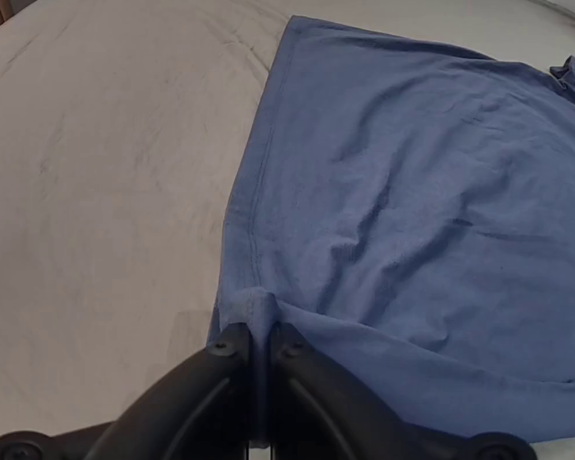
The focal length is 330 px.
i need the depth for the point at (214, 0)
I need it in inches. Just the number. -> 18.2
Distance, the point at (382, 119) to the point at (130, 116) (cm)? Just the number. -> 25.2
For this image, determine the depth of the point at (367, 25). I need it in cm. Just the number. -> 43.4
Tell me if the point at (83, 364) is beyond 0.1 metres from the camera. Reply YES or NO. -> YES
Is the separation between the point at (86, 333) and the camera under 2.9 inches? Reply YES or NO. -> NO
